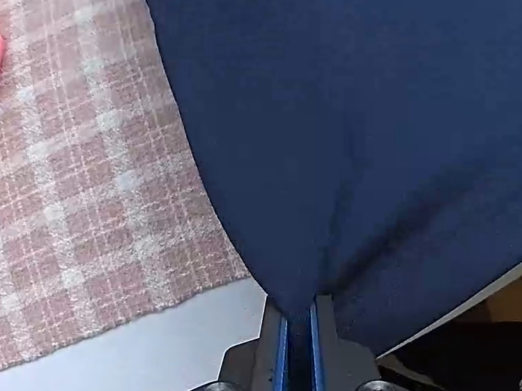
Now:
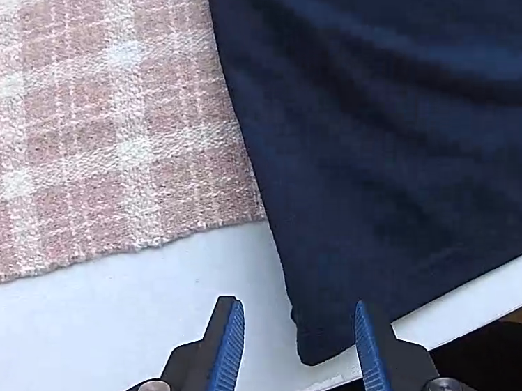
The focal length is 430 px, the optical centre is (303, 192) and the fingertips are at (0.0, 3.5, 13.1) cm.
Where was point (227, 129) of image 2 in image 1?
[206, 222]
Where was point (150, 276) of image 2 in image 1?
[172, 327]
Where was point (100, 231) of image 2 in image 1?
[132, 301]
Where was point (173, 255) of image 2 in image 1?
[185, 311]
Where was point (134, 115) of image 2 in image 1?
[141, 222]
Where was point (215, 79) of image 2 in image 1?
[192, 188]
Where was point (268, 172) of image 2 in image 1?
[247, 239]
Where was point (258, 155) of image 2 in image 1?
[236, 230]
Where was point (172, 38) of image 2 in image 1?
[157, 164]
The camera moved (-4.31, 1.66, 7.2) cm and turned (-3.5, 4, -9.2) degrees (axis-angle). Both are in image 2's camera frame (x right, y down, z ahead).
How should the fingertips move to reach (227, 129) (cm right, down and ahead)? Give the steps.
Match in image 1: (206, 222)
Lens distortion: small
Without the rotation = (206, 222) rotated by (3.5, -4, 9.2) degrees = (173, 178)
Disparity in x = 173 - 227 = -54 px
Pixels from centre = 173 - 303 = -130 px
Depth = (focal length * move right - pixels from centre * move ahead) / disparity = (430 * (-4.31) - (-130) * 7.2) / (-54) = (-1853.3 - (-936)) / (-54) = -917.3 / (-54) = 17.0 cm
Right of the camera = (x - centre x) * depth / focal length = (227 - 303) * 17.0 / 430 = -3.0 cm
Down from the camera = (y - centre y) * depth / focal length = (129 - 192) * 17.0 / 430 = -2.5 cm
From the fingertips = (right, down, depth) - fingertips = (-3.0, -2.5, 17.0) - (0.0, 3.5, 13.1) = (-3.0, -6.0, 3.9) cm
Between the fingers? no
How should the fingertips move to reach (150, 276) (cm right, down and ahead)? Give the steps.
Match in image 1: (172, 327)
Lens distortion: too large to triangulate
Depth: about 15.6 cm
Right of the camera: about -5.9 cm
Down from the camera: about 3.2 cm
From the fingertips = (right, down, depth) - fingertips = (-5.9, 3.2, 15.6) - (0.0, 3.5, 13.1) = (-5.9, -0.3, 2.5) cm
Between the fingers? no
